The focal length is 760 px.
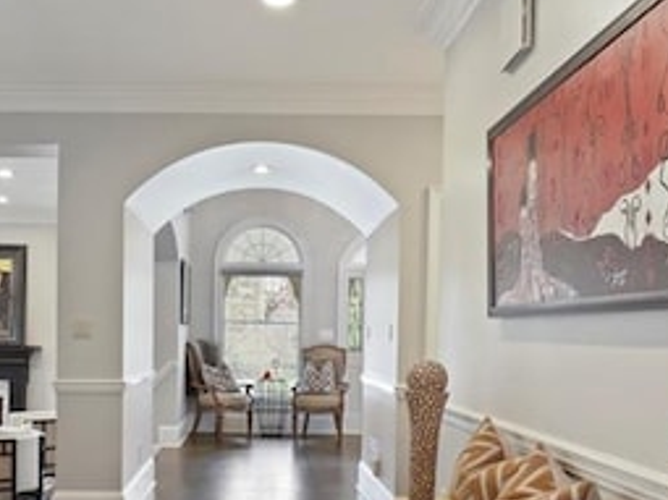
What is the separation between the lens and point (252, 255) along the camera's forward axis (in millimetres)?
9013

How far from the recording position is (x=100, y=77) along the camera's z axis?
13.8 ft

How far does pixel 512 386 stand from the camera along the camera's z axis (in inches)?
99.8

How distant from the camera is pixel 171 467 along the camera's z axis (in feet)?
20.1

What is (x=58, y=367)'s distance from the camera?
4.35m

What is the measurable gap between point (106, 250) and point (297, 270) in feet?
15.3

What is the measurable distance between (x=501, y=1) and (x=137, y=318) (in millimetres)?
3135

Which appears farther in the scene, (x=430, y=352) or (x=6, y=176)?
(x=6, y=176)

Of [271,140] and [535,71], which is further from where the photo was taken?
[271,140]

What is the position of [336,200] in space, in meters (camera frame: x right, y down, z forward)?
(-0.01, -0.36, 5.90)

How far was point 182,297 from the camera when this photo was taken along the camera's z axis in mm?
7846

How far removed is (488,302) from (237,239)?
6.45m

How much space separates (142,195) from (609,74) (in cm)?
326

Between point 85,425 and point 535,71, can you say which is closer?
point 535,71

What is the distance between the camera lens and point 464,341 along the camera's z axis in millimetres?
3092

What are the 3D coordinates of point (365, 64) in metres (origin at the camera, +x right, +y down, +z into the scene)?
(0.14, -0.96, 4.16)

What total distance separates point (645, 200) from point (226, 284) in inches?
296

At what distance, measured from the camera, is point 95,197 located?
4.40 m

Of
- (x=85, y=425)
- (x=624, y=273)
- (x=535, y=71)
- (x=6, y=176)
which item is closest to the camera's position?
(x=624, y=273)

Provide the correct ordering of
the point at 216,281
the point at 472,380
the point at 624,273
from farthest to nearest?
the point at 216,281, the point at 472,380, the point at 624,273

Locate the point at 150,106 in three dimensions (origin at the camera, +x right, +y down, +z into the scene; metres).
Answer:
(-1.09, -0.83, 4.45)

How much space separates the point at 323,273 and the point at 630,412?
7.23m

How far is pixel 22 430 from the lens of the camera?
208 inches
